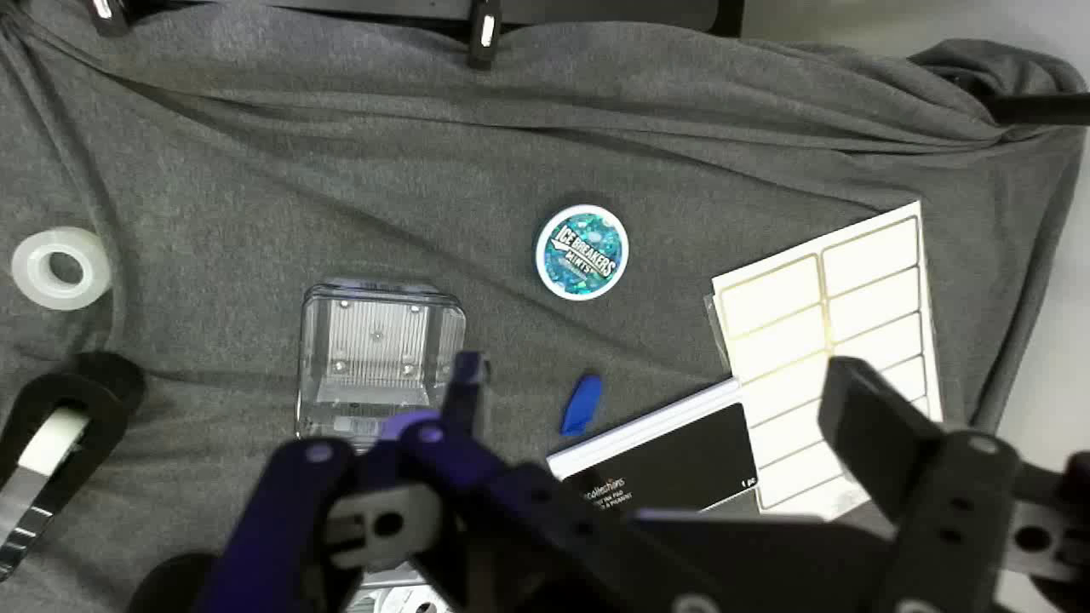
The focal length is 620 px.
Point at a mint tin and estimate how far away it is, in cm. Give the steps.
Pixel: (583, 252)
Endpoints: (581, 204), (581, 300)
Span in pixels = 300 − 204 = 96 px
Actual span ≈ 7.8 cm
Depth = focal length × actual span / span in pixels = 620 × 7.8 / 96 = 50.4 cm
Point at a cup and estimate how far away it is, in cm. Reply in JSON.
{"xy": [171, 587], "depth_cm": 46.1}
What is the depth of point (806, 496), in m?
0.659
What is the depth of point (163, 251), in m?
0.435
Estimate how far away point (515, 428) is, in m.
0.543
